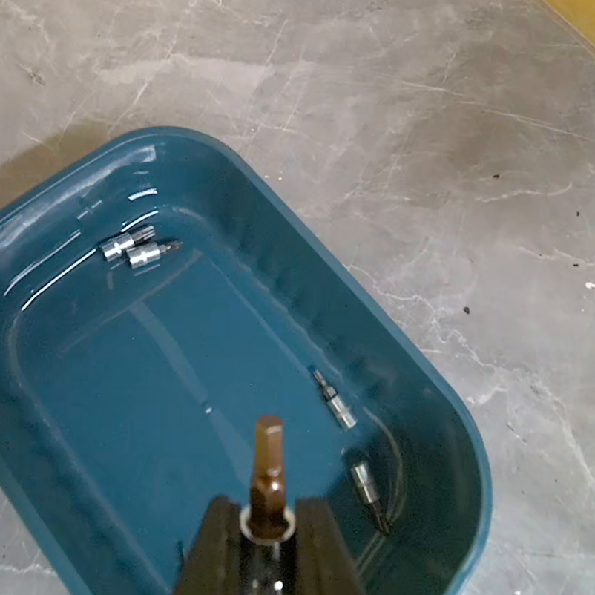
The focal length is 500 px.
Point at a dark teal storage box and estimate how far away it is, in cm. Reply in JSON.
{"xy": [160, 400], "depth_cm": 26.7}
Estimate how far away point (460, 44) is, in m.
0.417
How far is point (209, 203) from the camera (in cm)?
29.6
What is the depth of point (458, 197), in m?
0.356
